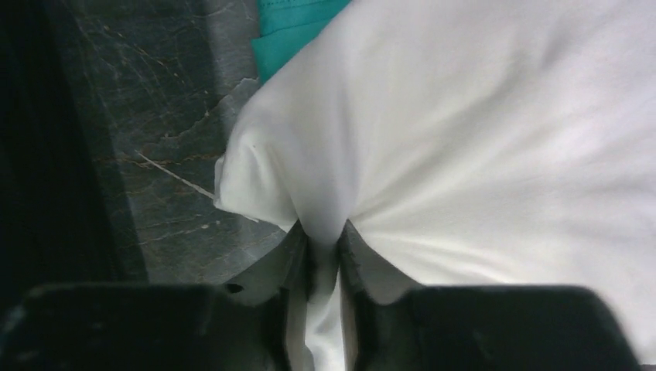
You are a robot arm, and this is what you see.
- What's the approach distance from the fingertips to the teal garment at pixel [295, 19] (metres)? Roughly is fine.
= 0.07
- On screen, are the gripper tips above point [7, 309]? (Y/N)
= Y.
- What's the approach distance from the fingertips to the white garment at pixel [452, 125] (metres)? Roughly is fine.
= 0.04
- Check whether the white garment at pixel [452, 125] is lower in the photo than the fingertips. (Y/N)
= N.
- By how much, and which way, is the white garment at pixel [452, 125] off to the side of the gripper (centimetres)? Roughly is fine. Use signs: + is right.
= 6
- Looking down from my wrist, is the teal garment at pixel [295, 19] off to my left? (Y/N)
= Y.
